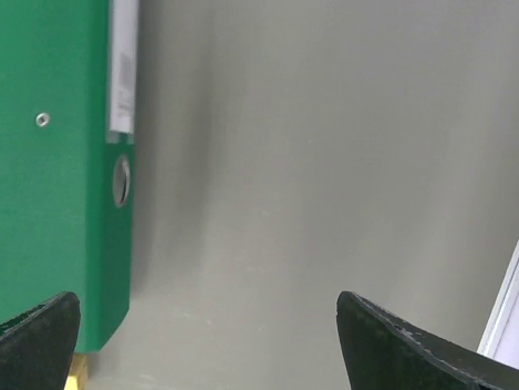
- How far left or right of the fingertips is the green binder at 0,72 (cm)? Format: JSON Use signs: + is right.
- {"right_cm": -10}
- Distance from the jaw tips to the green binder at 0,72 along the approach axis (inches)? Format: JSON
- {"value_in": 4}
